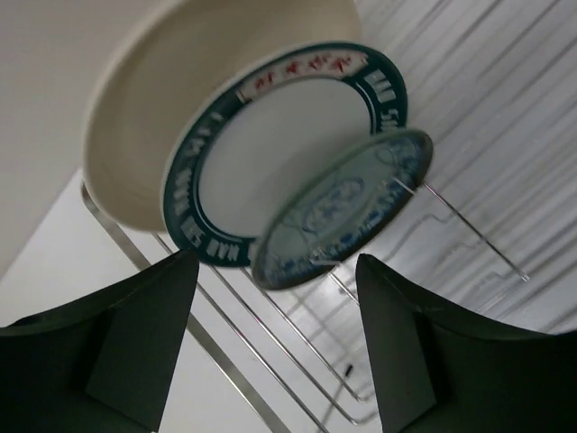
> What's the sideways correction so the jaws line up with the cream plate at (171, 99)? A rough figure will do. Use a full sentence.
Taken left-right from the claw, the cream plate at (171, 99) is located 63 mm to the left.
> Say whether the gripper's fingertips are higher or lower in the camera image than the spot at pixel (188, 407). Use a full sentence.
In the camera image, the gripper's fingertips appear higher than the spot at pixel (188, 407).
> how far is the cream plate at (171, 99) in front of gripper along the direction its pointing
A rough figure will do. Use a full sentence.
Only counting the approach direction, the cream plate at (171, 99) is forward of the fingertip plane by 102 mm.
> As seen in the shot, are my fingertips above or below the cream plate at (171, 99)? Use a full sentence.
In the shot, the fingertips are below the cream plate at (171, 99).
